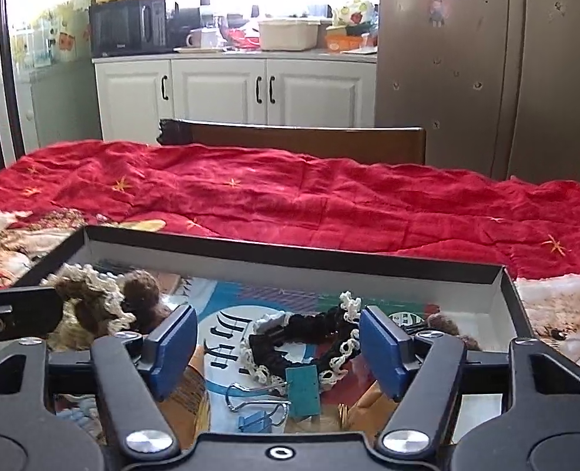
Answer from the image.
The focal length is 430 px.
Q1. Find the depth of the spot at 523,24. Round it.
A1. approx. 104 cm

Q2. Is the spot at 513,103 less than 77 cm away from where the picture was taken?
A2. no

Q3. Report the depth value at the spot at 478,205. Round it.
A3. approx. 44 cm

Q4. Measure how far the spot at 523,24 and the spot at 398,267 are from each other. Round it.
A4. approx. 116 cm

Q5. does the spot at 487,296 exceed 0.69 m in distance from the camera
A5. no

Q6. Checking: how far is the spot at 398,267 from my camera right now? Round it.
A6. approx. 29 cm

